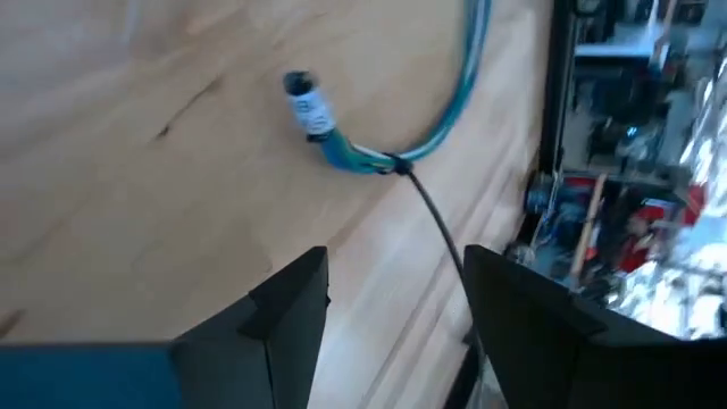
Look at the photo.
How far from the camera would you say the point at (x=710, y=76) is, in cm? approx. 315.9 centimetres
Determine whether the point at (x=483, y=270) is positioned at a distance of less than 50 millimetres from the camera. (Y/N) N
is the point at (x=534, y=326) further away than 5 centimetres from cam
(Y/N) Y
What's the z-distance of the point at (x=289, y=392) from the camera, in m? approx. 0.068 metres
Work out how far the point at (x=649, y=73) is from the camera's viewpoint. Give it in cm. approx. 333.7 centimetres
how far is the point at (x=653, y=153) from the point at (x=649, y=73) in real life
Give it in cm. approx. 76.1 centimetres
